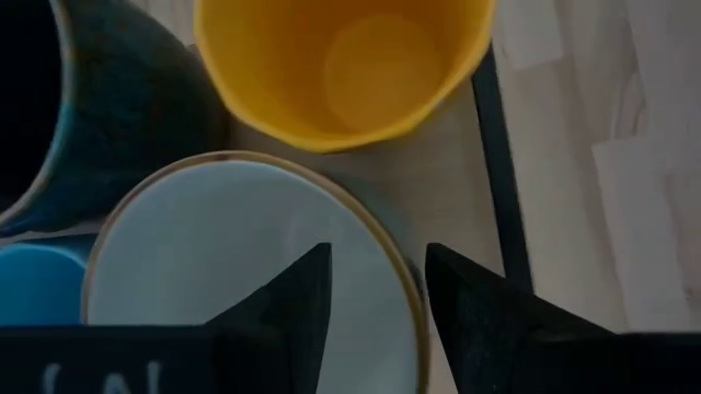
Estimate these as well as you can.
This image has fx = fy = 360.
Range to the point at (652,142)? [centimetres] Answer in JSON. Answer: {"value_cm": 29.2}
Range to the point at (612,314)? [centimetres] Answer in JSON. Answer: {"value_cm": 30.6}
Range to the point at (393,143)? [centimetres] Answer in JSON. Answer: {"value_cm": 19.0}
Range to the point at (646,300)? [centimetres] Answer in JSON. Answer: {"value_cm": 30.0}
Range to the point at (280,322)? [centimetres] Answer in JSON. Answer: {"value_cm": 6.2}
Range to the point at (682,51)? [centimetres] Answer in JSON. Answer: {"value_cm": 28.3}
